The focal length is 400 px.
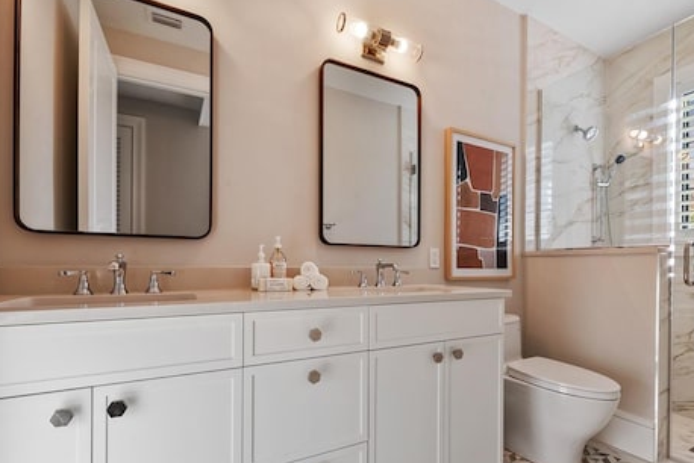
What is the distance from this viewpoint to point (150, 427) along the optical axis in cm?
92

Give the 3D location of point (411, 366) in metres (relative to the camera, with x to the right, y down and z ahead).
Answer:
(0.22, 0.47, 1.33)

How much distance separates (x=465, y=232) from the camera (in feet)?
7.37

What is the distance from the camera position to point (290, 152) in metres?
1.75

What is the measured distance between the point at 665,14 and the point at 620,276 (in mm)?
1723

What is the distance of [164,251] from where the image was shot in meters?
1.48

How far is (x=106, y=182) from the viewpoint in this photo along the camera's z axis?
1398 mm

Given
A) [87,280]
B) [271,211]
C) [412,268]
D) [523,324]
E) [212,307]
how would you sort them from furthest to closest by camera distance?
[523,324]
[412,268]
[271,211]
[87,280]
[212,307]

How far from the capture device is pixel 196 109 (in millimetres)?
1555

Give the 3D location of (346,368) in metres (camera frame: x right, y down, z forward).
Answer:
(0.00, 0.42, 1.20)

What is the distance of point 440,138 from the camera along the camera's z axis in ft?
7.31

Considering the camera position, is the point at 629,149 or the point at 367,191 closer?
the point at 367,191

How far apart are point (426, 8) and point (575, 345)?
6.67 ft

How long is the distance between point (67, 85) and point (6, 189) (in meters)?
0.38

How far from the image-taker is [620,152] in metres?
2.43

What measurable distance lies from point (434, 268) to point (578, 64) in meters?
1.85

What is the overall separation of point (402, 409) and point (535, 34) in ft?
8.25

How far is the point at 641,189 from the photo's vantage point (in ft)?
7.44

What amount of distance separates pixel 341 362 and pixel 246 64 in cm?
124

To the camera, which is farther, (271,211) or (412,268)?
(412,268)

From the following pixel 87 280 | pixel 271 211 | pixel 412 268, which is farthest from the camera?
pixel 412 268

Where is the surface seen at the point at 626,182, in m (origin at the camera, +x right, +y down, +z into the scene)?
(1.64, -0.28, 2.36)

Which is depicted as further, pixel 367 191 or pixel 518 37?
pixel 518 37
